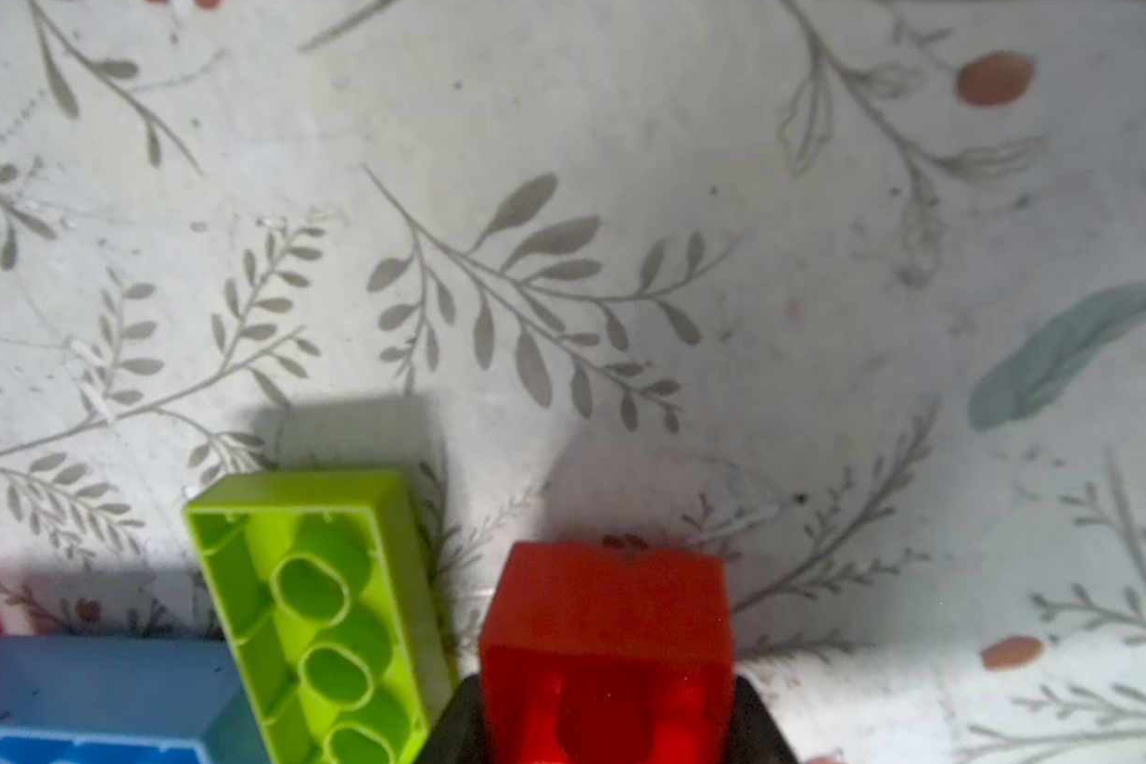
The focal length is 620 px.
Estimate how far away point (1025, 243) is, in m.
0.078
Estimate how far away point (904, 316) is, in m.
0.083
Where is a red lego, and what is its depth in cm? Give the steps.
Pixel: (609, 661)
Edges: (490, 733), (724, 733)
Apparent size = 724 − 490 = 234 px
Physical size ≈ 3.0 cm
Distance = focal length × physical size / apparent size = 620 × 3.0 / 234 = 7.9 cm
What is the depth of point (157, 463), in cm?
11.1
